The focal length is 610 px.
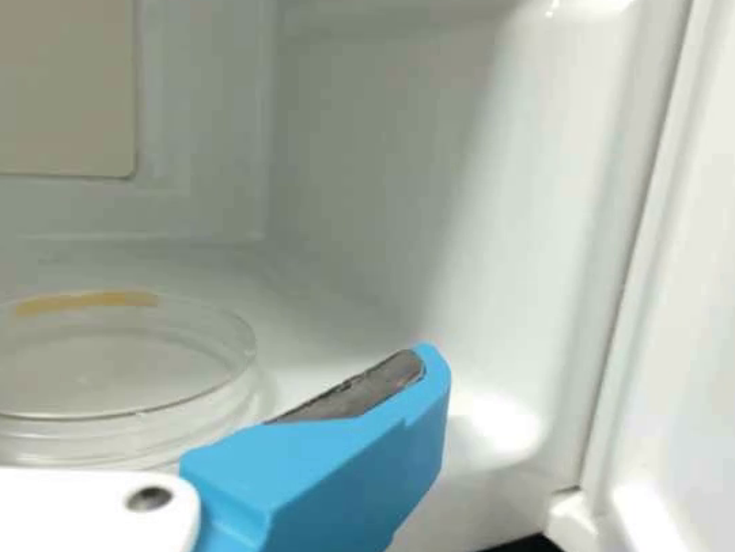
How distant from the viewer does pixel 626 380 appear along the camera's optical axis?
179mm

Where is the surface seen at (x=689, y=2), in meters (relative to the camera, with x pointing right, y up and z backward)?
(0.079, 0.068, -0.156)

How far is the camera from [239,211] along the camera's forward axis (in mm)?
372

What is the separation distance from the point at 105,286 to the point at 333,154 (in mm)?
132

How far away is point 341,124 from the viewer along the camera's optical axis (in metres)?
0.296

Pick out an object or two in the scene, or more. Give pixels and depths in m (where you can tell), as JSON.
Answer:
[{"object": "side wall", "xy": [451, 189], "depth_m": 0.225}, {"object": "clear petri dish", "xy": [86, 390]}, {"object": "incubator floor", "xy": [317, 299], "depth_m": 0.306}]

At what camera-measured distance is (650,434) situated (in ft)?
0.562

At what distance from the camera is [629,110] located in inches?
6.44

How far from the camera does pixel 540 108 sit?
186 mm

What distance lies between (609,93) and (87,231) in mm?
287

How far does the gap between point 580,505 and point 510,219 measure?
3.65 inches

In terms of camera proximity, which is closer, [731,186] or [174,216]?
[731,186]

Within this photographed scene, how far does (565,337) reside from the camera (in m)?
0.182

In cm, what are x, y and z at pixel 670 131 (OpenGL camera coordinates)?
(7.8, 3.7, -16.2)

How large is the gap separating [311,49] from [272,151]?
7.0 cm

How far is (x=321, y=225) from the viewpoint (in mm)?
321

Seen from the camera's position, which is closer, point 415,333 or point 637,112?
point 637,112

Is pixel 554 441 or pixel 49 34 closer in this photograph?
pixel 554 441
